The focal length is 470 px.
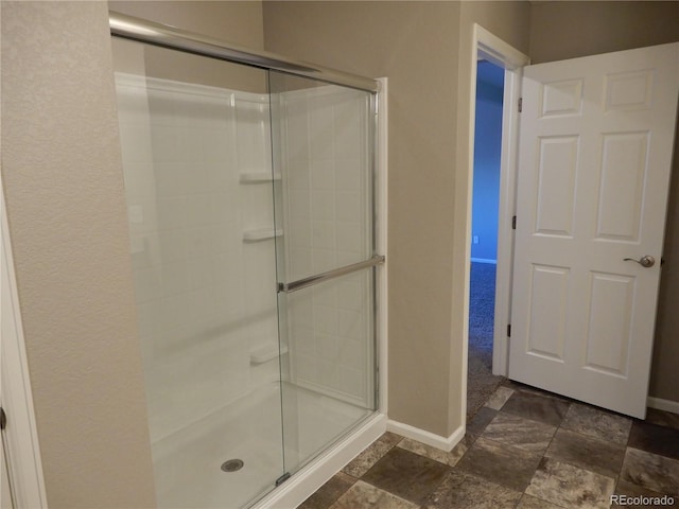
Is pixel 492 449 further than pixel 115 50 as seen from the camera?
Yes

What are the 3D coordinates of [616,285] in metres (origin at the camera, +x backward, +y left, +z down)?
(-2.56, -1.52, 0.17)

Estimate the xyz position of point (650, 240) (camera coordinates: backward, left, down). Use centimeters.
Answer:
(-242, -161, -7)

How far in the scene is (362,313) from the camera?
2457mm

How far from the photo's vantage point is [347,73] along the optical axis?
6.81 feet

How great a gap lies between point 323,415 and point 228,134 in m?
1.52

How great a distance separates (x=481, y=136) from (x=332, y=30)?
15.8 ft

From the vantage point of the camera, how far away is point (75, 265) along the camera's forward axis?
100 centimetres

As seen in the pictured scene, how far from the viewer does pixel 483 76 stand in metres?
5.66

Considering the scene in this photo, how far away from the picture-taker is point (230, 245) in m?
2.50

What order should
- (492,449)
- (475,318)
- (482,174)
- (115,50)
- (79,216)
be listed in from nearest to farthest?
(79,216) → (115,50) → (492,449) → (475,318) → (482,174)

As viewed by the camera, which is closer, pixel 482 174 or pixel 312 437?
pixel 312 437

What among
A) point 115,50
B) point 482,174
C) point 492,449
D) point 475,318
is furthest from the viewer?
point 482,174

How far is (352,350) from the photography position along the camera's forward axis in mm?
2486

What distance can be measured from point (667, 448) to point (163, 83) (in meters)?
2.99

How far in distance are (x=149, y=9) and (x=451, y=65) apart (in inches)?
53.9

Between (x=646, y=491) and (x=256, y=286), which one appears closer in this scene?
(x=646, y=491)

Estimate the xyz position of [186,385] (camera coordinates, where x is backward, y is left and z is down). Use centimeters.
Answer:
(-235, 77, 66)

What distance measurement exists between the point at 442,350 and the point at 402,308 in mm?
287

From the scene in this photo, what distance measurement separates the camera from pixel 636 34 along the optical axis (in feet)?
8.07

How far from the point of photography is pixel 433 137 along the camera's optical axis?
2141mm

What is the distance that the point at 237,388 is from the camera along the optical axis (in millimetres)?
2568

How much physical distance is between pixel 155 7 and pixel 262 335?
1733 mm
